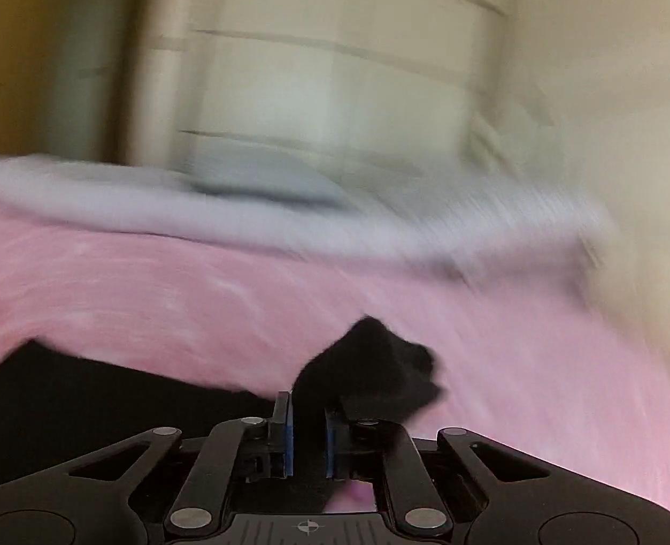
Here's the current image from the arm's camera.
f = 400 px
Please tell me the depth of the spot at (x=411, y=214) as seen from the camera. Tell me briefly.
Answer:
3.7 ft or so.
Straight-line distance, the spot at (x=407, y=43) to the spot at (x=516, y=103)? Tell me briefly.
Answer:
Looks like 2.5 ft.
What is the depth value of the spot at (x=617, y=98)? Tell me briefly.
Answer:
Roughly 3.9 ft.
